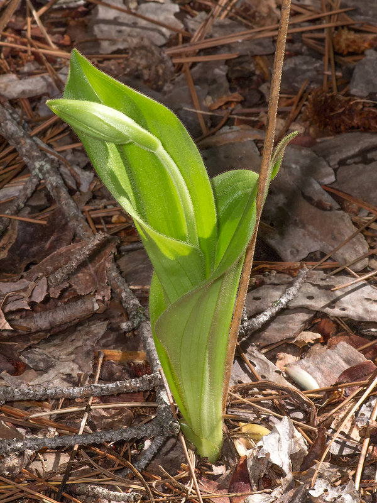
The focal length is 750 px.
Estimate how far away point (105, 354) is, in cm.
25.4
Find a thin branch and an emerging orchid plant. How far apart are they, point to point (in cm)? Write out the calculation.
Thin branch: pixel (274, 307), depth ≈ 25.8 cm
Emerging orchid plant: pixel (173, 232), depth ≈ 20.5 cm
Gap in the image plane ≈ 4.1 cm
Depth gap = 25.8 - 20.5 = 5.3 cm
Straight-line distance = √(gap in the image plane² + depth gap²) = √(4.1² + 5.3²) = 6.7 cm
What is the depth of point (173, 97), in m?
0.372
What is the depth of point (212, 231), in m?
0.206
